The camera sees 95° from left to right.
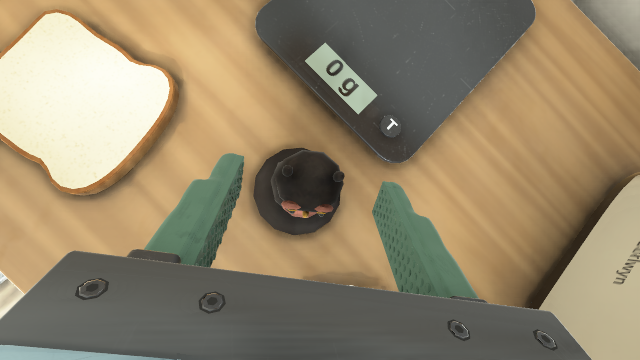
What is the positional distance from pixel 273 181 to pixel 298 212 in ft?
0.081

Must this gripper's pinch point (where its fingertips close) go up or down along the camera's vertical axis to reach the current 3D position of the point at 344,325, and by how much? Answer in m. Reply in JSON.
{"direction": "down", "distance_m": 0.025}

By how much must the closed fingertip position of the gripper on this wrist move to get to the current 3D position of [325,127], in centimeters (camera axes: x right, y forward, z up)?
(0.9, 9.8, 4.7)

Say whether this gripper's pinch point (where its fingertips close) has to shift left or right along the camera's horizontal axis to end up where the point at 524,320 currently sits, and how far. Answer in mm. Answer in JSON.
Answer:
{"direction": "right", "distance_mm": 52}

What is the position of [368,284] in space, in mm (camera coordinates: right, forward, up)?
(39, 239, -84)

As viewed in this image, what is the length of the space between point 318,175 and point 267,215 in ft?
0.298

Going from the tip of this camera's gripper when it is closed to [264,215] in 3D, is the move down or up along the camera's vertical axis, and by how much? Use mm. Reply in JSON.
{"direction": "down", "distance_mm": 24}

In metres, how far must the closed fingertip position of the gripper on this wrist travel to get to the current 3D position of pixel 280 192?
0.017

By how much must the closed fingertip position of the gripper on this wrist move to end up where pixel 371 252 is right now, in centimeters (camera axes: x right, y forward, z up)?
(4.6, 9.0, -5.7)

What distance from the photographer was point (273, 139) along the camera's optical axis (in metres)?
0.242

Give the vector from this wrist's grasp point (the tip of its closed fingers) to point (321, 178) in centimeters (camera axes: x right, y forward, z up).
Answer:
(0.5, -0.4, 0.3)

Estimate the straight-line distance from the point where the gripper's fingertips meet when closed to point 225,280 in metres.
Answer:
0.095

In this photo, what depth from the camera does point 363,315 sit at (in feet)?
0.198

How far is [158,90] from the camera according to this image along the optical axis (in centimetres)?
22.0

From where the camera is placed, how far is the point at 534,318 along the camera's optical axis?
0.070m

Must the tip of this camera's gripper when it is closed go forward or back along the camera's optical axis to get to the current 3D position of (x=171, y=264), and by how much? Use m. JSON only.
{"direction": "back", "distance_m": 0.092}

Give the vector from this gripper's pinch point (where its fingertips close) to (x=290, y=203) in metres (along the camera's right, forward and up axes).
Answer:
(-0.011, -0.001, -0.009)

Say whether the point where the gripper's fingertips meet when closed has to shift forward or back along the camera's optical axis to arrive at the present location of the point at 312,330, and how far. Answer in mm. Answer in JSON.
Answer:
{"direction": "back", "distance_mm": 98}

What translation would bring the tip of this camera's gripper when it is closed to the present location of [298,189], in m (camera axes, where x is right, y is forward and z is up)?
(-0.007, -0.004, -0.002)
